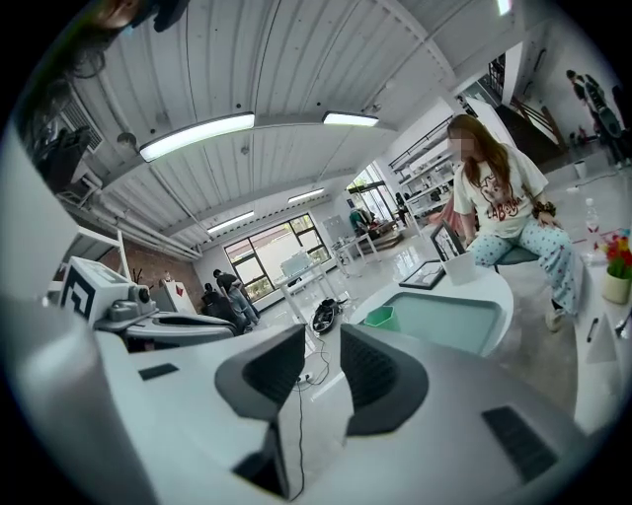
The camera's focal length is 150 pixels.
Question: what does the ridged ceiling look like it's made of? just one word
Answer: metal

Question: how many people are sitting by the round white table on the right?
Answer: just one

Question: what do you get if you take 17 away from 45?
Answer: you get 28

Question: Okay, how far behind pixel (446, 188) does pixel (194, 233) sit?
Answer: approx. 0.68 m

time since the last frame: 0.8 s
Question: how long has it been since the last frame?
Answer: it's been 0.8 s since the last frame.

Question: need distance the spot at pixel (380, 317) to pixel (328, 306)
Answer: approx. 1.86 m

Question: How far into the scene is pixel (299, 195), counting from the camera?
Answer: approx. 3.79 m

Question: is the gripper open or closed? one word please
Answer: open

Question: I'd like to know how much farther pixel (315, 318) is than the spot at pixel (380, 317) from where the camera is.
Answer: approx. 1.62 m

